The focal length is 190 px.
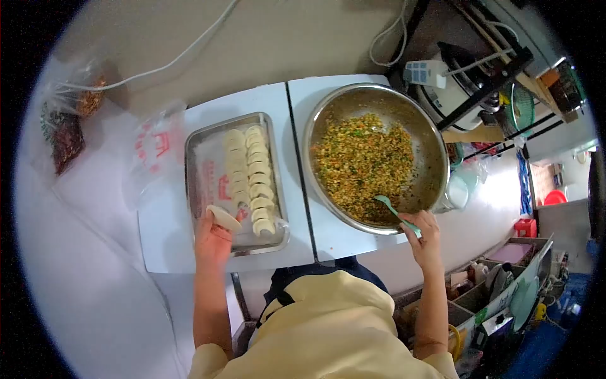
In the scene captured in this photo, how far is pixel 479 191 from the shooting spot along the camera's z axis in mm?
1342

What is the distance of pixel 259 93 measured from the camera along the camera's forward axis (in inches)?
20.51

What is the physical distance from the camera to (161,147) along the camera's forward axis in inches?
18.35

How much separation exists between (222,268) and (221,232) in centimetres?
6.7

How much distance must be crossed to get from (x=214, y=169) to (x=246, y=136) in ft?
0.421

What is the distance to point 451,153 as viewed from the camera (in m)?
0.858

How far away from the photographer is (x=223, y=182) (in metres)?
0.486

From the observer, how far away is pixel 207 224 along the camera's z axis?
11.39 inches

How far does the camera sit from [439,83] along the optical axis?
0.333 meters

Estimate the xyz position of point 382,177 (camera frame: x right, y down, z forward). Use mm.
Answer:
(183, -44, 454)

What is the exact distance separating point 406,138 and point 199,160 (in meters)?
0.586

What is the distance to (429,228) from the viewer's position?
302 mm

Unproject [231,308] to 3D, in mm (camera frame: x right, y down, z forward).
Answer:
(-522, 771, 1085)

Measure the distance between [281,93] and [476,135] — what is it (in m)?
0.784

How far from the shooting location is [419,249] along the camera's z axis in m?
0.311

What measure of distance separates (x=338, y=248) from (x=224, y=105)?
53.2 centimetres

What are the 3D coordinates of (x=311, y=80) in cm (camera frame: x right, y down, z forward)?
(0.8, -34.6, 51.1)
